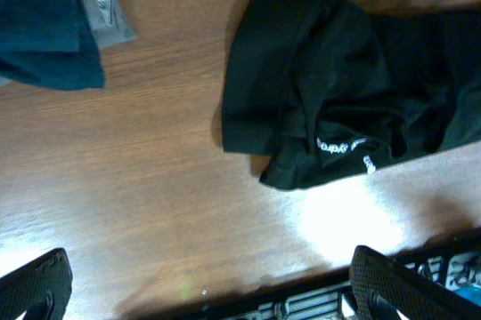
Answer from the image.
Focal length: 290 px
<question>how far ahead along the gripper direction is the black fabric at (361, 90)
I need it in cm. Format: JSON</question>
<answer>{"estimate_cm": 23.6}</answer>
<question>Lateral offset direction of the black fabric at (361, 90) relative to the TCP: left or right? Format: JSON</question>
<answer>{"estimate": "right"}</answer>
